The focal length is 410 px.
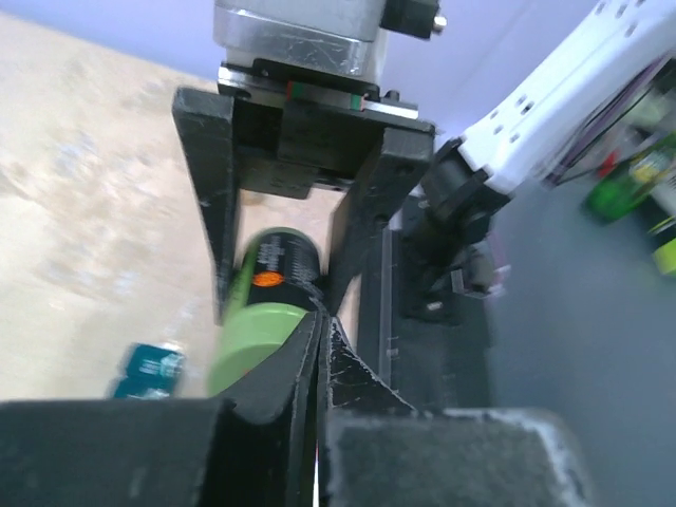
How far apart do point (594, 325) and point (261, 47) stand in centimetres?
57.0

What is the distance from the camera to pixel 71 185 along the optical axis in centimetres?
42.8

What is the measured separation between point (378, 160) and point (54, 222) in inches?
14.89

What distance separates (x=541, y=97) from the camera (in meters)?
0.35

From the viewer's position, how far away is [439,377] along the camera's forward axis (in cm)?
41.6

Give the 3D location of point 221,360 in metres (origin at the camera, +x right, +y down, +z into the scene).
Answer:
(-0.045, 0.038, 0.150)

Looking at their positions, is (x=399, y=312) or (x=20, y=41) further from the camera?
(x=20, y=41)

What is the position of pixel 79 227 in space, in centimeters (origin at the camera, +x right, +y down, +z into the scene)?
(-26.0, -2.9, 40.0)

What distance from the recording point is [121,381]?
0.31 metres

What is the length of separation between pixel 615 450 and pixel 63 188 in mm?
634

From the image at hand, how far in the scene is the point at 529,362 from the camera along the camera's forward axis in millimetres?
462

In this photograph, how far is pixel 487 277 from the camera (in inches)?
20.64

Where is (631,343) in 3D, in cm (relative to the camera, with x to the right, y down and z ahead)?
(37.5, 11.4, 53.3)

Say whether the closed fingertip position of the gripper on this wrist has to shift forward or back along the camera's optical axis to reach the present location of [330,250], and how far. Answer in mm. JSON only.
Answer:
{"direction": "forward", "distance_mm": 76}

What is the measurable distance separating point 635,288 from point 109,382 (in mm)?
686

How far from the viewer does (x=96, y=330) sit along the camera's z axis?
346mm

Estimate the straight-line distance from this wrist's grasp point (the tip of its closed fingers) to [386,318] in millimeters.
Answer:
310

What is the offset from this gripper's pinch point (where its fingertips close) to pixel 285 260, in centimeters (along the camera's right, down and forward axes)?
(-2.1, -2.3, 5.4)

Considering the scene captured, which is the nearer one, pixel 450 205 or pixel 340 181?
pixel 340 181

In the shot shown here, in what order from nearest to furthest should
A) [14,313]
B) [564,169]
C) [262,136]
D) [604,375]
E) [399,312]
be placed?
[262,136] → [14,313] → [399,312] → [604,375] → [564,169]

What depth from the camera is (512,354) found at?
18.19 inches

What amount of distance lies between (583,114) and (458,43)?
31.7 centimetres

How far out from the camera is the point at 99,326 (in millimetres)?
349

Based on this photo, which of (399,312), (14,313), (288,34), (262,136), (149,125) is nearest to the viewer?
(288,34)

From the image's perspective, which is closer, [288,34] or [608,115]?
[288,34]

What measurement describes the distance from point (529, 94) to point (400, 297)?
23.8 cm

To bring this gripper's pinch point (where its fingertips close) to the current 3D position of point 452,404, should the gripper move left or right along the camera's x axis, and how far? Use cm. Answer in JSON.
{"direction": "right", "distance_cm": 11.4}
